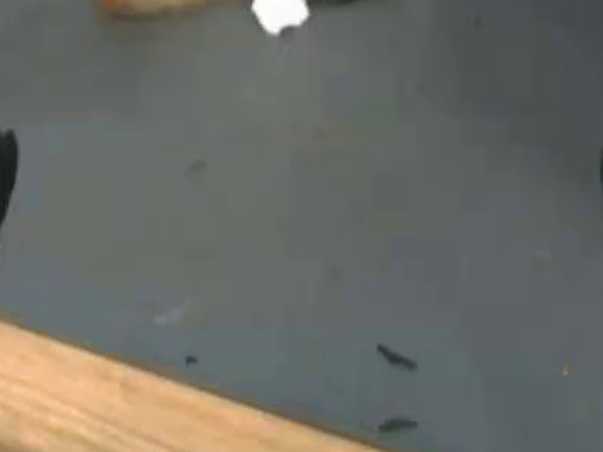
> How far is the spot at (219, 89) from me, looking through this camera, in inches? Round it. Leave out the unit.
14
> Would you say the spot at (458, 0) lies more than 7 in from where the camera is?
Yes
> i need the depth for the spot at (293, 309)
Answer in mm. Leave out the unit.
237
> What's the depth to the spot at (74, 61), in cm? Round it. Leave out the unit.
38
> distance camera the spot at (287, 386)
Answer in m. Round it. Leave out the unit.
0.21
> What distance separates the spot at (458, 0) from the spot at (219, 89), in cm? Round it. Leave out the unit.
14
